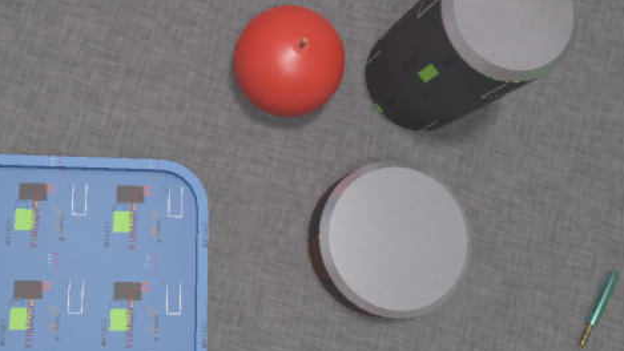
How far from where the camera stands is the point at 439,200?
0.463 meters

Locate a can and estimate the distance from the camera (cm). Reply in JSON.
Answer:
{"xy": [389, 241], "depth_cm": 45.2}

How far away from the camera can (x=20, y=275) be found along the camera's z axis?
1.419 ft

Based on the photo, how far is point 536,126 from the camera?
523 millimetres

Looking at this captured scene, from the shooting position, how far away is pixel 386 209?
1.492 ft

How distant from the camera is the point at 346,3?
1.659ft

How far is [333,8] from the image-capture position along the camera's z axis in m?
0.503

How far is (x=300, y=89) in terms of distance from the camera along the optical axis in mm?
437

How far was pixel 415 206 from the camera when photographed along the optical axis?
1.506 ft
